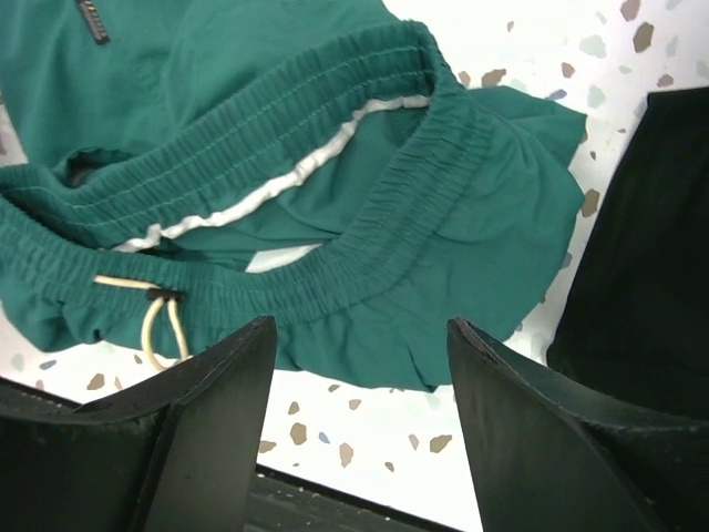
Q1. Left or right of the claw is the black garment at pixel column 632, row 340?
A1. Easy: right.

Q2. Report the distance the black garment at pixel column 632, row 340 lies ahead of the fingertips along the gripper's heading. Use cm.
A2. 6.3 centimeters.

